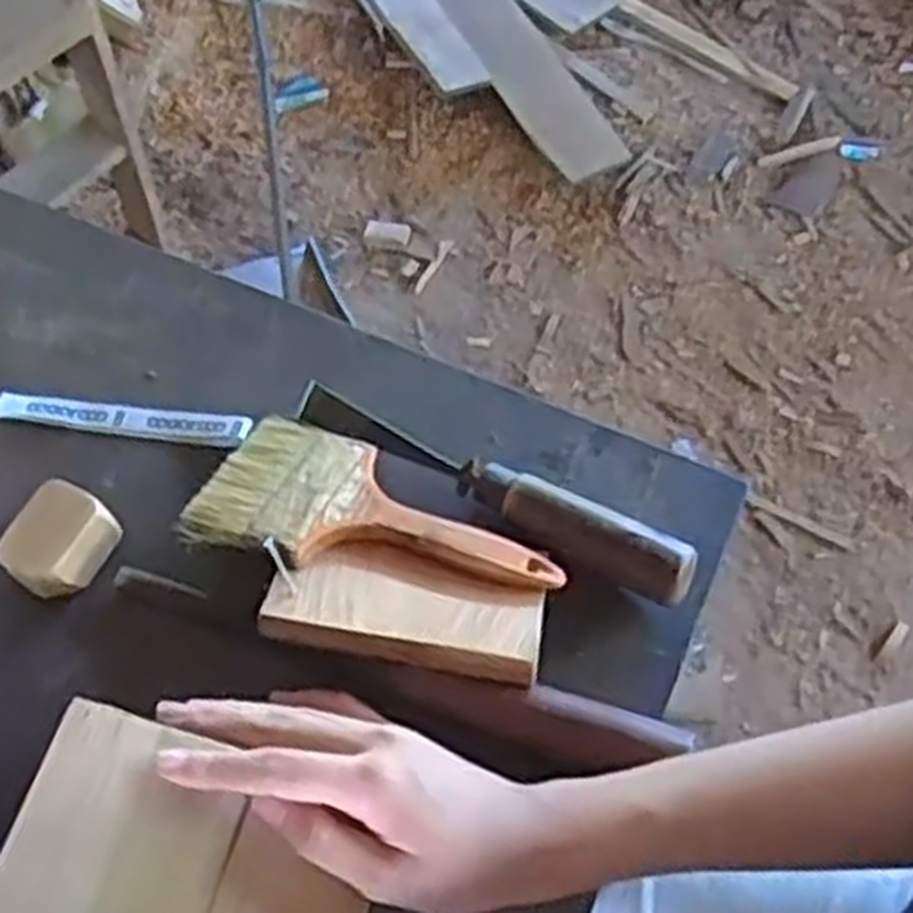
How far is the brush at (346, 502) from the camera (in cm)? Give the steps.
Edges: (194, 495), (567, 580)
Physical span across the line of sight ≈ 19.9 cm
Apparent span = sqrt((567 - 194)^2 + (580 - 495)^2) = 383 px
Focal length ≈ 1100 px
Distance from the camera = focal length * physical span / apparent span = 1100 * 19.9 / 383 = 57.2 cm
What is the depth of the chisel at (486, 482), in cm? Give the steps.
Edges: (298, 409), (691, 581)
Physical span across the line of sight ≈ 22.6 cm
Apparent span = sqrt((691 - 298)^2 + (581 - 409)^2) = 429 px
Distance from the camera = focal length * physical span / apparent span = 1100 * 22.6 / 429 = 57.9 cm
